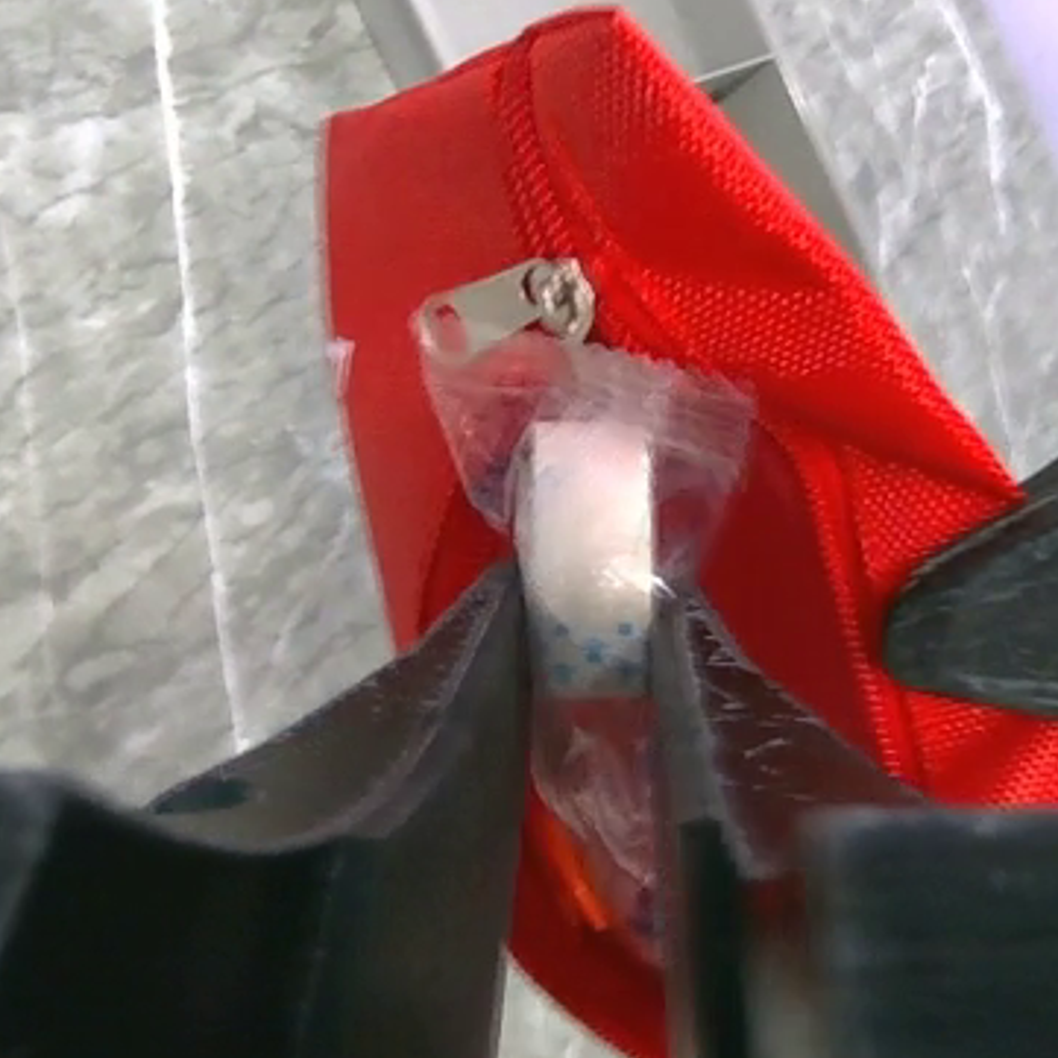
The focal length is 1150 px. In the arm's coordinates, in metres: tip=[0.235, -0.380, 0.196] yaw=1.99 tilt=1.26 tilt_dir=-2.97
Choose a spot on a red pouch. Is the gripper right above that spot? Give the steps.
Red pouch: pixel (807, 400)
Spot straight below the gripper: (183, 681)
Gap right in the image ≈ 0.005 m
Gap up in the image ≈ 0.017 m
Image right, in the arm's axes = (cos(yaw), sin(yaw)) = (cos(1.99), sin(1.99)) = (-0.407, 0.913)
Image up, in the arm's axes = (-sin(yaw), cos(yaw)) = (-0.913, -0.407)
Move = gap right · image right + gap up · image up = 0.005 · (-0.407, 0.913) + 0.017 · (-0.913, -0.407) = (-0.018, -0.002) m
Target = tip + move = (0.235, -0.380) + (-0.018, -0.002) = (0.217, -0.382) m
Distance to move = √((-0.018)² + (-0.002)²) = 0.018 m
Lined up (within 0.02 m)? 0.018 < 0.02, so yes
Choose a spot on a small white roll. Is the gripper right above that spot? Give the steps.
Small white roll: pixel (587, 520)
Spot straight below the gripper: (183, 681)
Gap right in the image ≈ -0.012 m (measured in the arm's xy plane; from this camera angle, the point appears right of the landing spot)
Gap up in the image ≈ 0.004 m
Image right, in the arm's axes = (cos(yaw), sin(yaw)) = (cos(1.99), sin(1.99)) = (-0.407, 0.913)
Image up, in the arm's axes = (-sin(yaw), cos(yaw)) = (-0.913, -0.407)
Move = gap right · image right + gap up · image up = -0.012 · (-0.407, 0.913) + 0.004 · (-0.913, -0.407) = (0.001, -0.013) m
Target = tip + move = (0.235, -0.380) + (0.001, -0.013) = (0.236, -0.393) m
Distance to move = √(0.001² + (-0.013)²) = 0.013 m
Lined up (within 0.02 m)? 0.013 < 0.02, so yes
